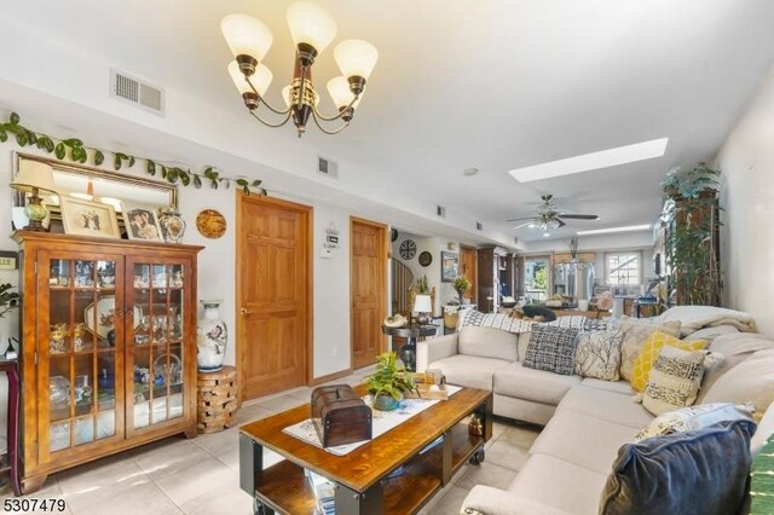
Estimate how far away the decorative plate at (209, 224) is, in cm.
316.8
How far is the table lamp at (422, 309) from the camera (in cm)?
380.3
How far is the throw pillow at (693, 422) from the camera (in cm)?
102.2
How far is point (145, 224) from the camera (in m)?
2.592
